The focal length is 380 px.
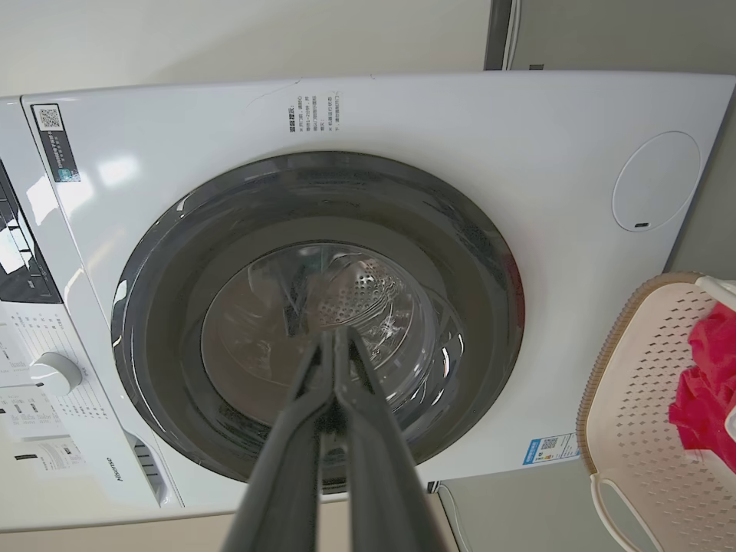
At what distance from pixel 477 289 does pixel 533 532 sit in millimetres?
775

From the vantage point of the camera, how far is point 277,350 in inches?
20.28

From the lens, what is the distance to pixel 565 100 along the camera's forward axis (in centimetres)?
41.1

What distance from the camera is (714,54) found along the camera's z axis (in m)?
0.464

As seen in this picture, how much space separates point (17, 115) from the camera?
326 millimetres

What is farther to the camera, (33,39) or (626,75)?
(33,39)

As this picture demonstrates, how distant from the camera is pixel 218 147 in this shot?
36.5 centimetres

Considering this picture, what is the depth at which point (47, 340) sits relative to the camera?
430 millimetres

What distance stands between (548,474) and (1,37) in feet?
4.594

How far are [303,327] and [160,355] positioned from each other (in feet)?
0.594

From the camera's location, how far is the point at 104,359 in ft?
1.463

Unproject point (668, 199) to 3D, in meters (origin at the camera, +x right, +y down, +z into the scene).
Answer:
(0.357, -0.090, 0.481)

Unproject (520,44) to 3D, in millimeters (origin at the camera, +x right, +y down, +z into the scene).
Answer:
(316, -482, 851)

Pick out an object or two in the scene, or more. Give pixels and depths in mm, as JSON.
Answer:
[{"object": "laundry basket", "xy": [639, 383], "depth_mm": 448}]

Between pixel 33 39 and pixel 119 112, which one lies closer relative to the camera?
pixel 119 112

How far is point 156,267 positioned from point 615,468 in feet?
1.949

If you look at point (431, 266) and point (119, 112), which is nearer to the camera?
point (119, 112)

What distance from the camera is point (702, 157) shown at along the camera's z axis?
0.466 meters
